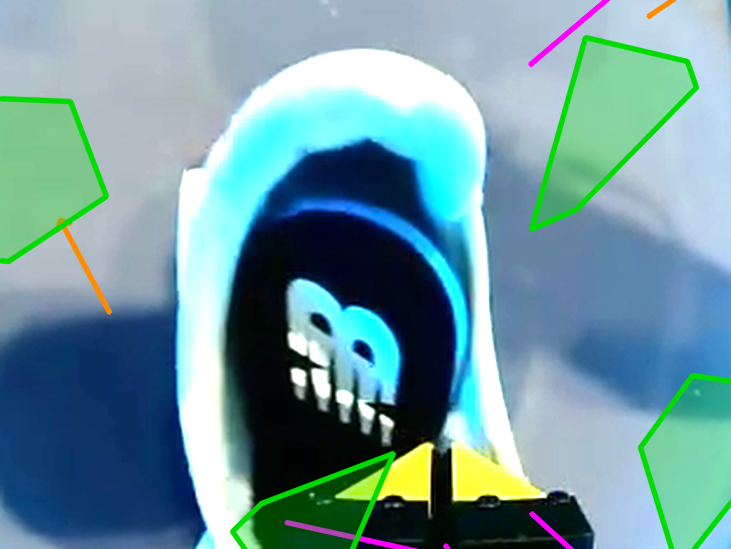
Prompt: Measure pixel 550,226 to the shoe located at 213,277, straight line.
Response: Approximately 16.9 centimeters.

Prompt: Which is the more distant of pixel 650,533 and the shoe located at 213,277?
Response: Pixel 650,533.

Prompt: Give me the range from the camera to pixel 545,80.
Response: Approximately 22.0 centimeters.

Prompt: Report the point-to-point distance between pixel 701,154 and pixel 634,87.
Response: Approximately 7.0 centimeters.

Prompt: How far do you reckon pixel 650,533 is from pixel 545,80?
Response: Approximately 28.5 centimeters.

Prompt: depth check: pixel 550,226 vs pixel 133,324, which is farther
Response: Pixel 550,226.

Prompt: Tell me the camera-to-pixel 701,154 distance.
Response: Approximately 25.3 centimeters.

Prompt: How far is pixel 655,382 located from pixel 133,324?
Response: Approximately 26.6 centimeters.

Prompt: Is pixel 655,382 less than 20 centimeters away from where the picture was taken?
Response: No.

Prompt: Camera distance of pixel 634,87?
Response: Approximately 23.7 centimeters.

